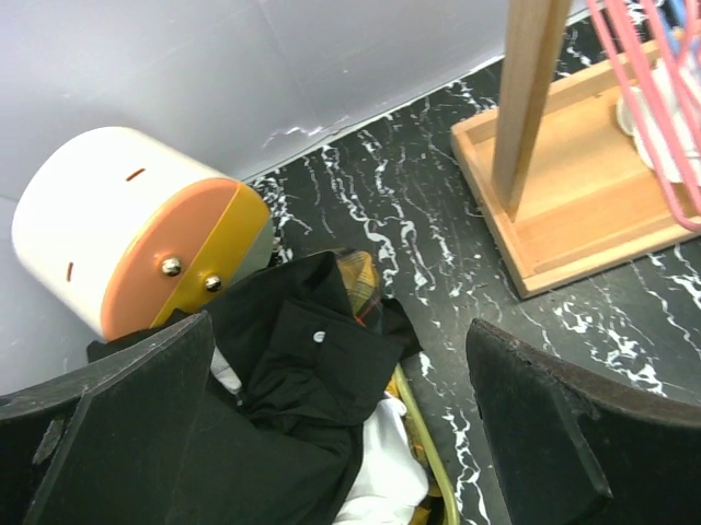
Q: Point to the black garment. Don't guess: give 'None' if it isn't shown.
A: (296, 383)
